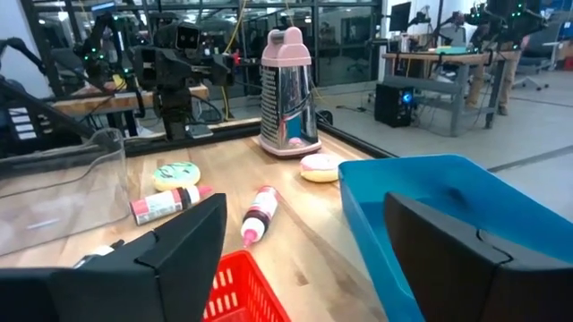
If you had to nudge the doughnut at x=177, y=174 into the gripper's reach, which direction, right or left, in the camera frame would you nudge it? right
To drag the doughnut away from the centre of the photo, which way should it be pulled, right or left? left
